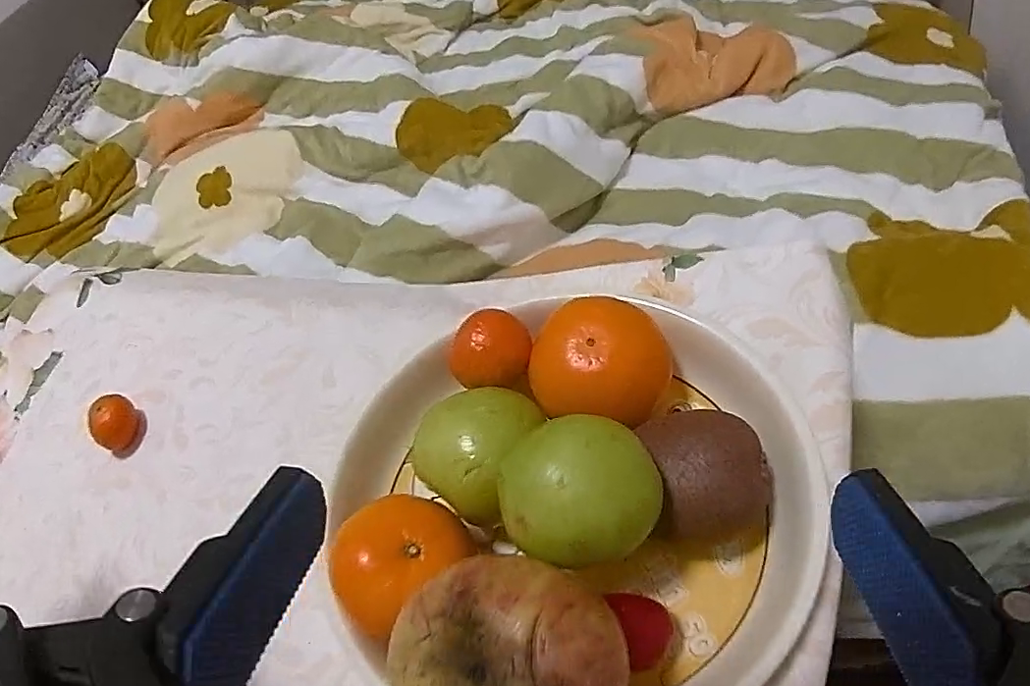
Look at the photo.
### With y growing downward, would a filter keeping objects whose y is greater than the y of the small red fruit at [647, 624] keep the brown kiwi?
no

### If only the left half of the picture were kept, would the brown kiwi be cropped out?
yes

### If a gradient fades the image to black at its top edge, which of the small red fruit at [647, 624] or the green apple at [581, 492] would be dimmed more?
the green apple

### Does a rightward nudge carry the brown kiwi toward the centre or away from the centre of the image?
away from the centre

